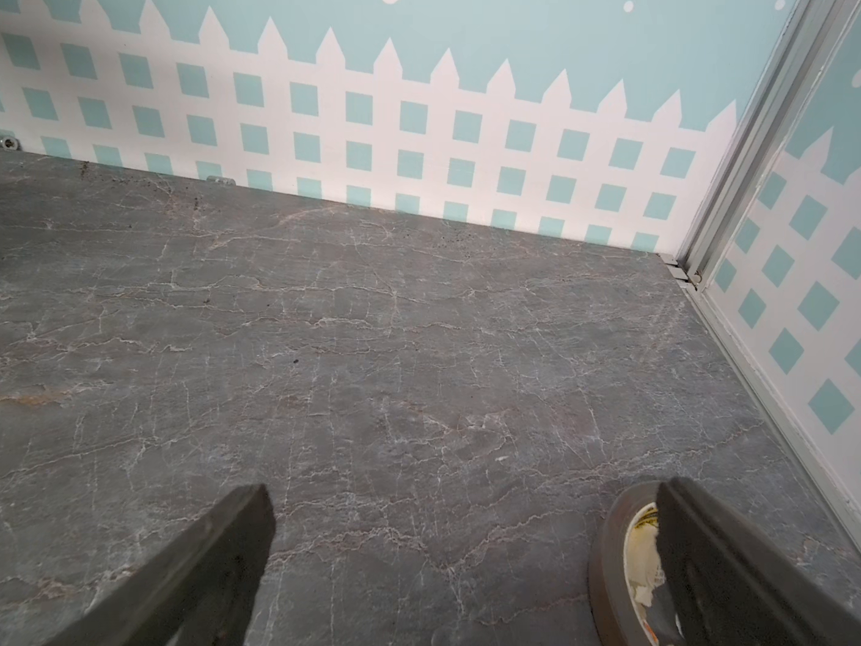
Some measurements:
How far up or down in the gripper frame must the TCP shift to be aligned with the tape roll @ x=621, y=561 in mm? down: 105 millimeters
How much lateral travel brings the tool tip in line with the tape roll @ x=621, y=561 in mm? right: 73 millimeters
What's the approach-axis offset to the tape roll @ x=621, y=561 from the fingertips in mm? 54 millimeters
